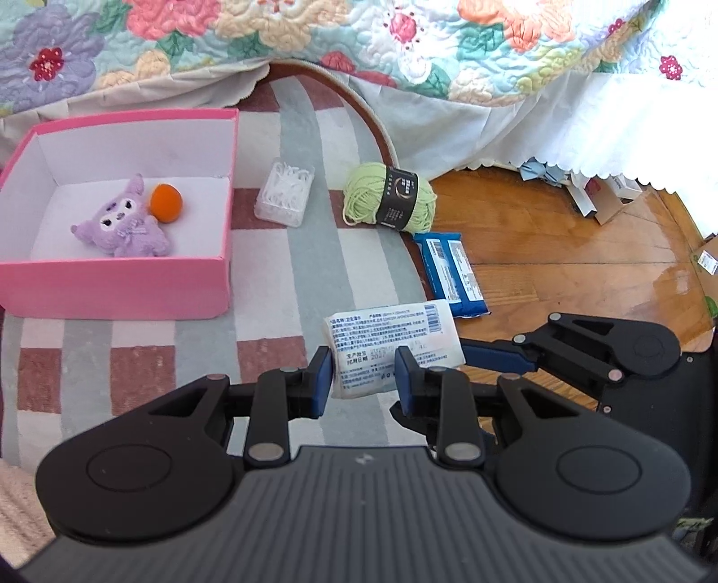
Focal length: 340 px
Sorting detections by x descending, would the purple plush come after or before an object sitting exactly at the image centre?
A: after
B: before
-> A
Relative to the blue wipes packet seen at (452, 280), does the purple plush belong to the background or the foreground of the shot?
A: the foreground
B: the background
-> A
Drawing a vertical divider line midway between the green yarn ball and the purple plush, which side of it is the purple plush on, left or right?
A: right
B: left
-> B
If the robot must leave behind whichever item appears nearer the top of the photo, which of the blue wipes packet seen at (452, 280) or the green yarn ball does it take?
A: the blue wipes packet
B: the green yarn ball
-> A
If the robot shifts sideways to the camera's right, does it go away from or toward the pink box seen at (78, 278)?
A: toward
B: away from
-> B
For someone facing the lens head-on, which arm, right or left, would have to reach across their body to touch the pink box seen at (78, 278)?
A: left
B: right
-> A
